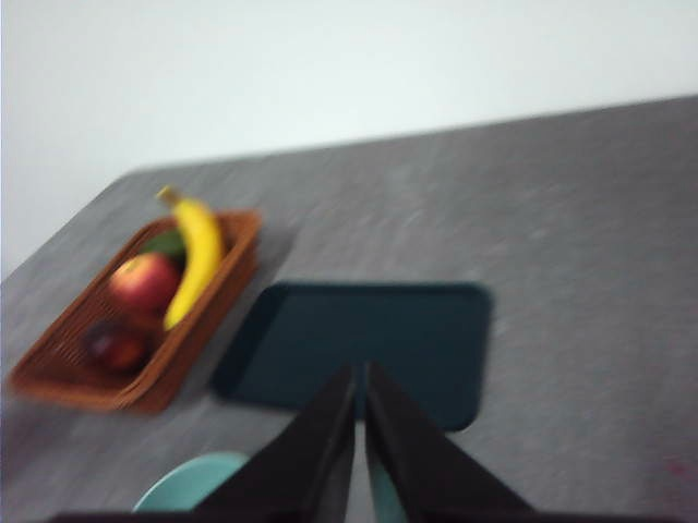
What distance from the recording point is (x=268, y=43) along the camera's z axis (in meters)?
0.750

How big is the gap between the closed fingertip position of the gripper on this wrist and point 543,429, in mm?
297

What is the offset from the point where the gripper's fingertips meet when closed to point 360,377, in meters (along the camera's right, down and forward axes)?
(0.002, 0.078, 0.327)

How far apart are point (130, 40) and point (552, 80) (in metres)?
0.666

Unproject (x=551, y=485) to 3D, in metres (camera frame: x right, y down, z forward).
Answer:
(0.132, 0.155, 0.338)

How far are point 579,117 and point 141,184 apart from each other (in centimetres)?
77.8

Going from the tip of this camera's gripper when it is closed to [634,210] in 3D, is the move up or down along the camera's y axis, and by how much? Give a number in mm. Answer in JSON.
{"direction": "up", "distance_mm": 81}

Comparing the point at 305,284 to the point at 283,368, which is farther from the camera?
the point at 305,284

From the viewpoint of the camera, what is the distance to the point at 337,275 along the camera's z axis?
1.886 ft

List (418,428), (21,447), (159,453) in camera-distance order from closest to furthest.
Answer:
1. (418,428)
2. (159,453)
3. (21,447)

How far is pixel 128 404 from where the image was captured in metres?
0.438

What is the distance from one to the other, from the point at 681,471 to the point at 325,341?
1.005 ft

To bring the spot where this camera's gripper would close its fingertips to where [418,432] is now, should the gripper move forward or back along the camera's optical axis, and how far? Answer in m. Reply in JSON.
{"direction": "back", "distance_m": 0.037}

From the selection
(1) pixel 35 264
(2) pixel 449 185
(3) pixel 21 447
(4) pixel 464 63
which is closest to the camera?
(3) pixel 21 447

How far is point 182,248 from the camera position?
611mm

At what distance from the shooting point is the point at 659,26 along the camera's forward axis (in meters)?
0.591

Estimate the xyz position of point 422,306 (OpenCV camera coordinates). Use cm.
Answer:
(6.5, 4.7, 49.4)

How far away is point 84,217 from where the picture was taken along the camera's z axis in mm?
918

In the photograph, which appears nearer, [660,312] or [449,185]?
[660,312]

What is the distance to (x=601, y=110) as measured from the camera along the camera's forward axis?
2.206 ft

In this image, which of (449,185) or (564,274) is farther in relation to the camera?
(449,185)

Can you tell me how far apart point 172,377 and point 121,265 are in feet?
0.672

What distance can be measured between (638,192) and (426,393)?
326mm

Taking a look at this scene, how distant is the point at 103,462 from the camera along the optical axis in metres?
0.470

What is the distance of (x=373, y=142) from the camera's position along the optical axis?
802 mm

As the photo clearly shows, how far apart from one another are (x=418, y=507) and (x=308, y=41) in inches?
29.86

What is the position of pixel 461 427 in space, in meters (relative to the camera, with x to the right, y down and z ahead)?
(0.082, 0.132, 0.387)
